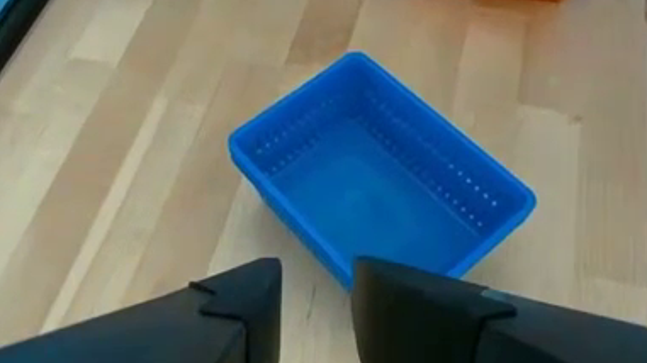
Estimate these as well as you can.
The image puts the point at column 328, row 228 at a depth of 38.5 cm.
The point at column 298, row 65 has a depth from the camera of 48.3 cm.
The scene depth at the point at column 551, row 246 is 40.0 cm.
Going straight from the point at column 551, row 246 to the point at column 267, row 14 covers 31.4 cm.
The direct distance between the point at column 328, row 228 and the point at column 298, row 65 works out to 16.8 cm.
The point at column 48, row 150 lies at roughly 42.8 cm from the camera.
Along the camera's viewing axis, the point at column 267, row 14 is 51.5 cm out.
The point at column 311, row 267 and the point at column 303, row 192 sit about 5.4 cm from each other.
